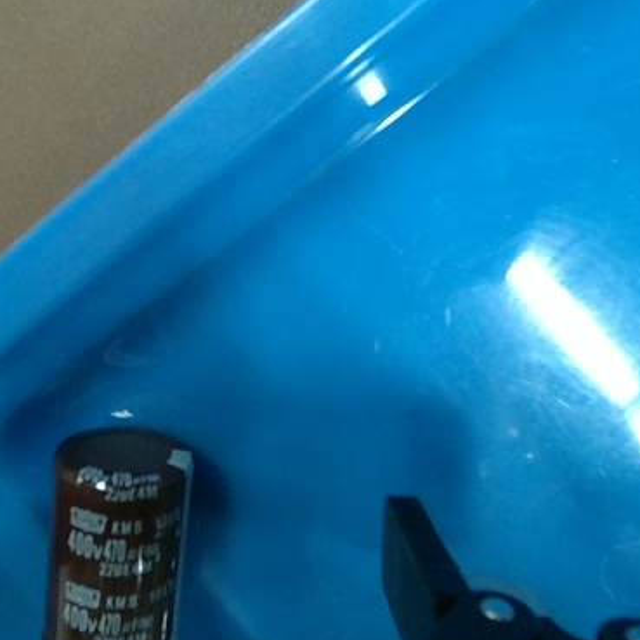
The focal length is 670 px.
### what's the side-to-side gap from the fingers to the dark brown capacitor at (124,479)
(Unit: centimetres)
It comes to 1.0 cm left.

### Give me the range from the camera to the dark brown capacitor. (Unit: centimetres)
12.9 cm.

